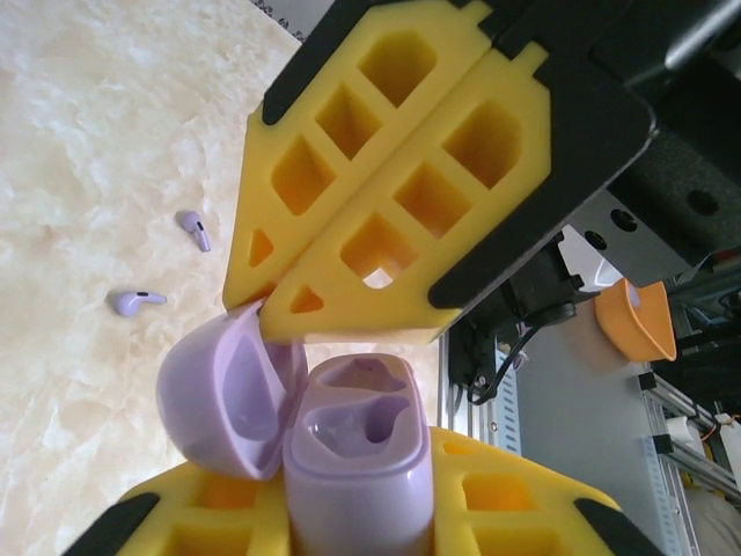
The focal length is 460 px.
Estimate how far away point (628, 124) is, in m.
0.061
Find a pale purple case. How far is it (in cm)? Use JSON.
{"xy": [229, 387], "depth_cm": 6.7}
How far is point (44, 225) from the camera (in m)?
0.289
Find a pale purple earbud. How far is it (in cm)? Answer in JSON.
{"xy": [191, 222], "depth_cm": 34.9}
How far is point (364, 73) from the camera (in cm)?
7.7
